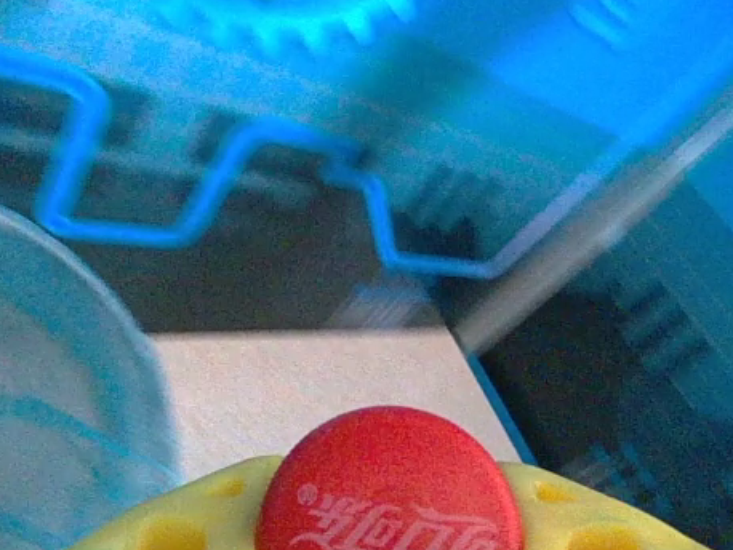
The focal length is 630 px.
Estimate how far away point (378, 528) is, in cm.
6.8
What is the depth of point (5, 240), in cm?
30.6
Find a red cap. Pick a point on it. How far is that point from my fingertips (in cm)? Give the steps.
Where the fingertips would meet: at (389, 504), depth: about 9.3 cm
Red cap: at (389, 533), depth: about 6.8 cm
Ahead = object depth - fingertip depth = 6.8 - 9.3 = -2.5 cm
Right of the fingertips: about 0.0 cm
Down from the fingertips: about -0.6 cm
Distance = sqrt(ahead^2 + right^2 + down^2) = sqrt((-2.5)^2 + 0.0^2 + (-0.6)^2) = 2.6 cm
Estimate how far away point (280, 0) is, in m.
0.418
